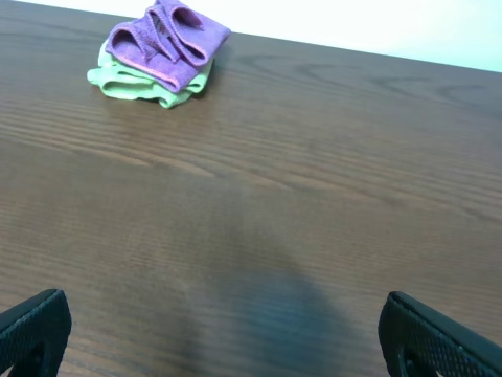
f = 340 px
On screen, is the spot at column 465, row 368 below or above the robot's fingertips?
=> below
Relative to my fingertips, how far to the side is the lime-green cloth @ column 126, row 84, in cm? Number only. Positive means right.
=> -10.7
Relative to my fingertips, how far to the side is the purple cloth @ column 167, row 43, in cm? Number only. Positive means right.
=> -5.8
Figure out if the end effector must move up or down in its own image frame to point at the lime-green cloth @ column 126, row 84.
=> up
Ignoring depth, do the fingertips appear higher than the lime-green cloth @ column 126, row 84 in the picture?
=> no
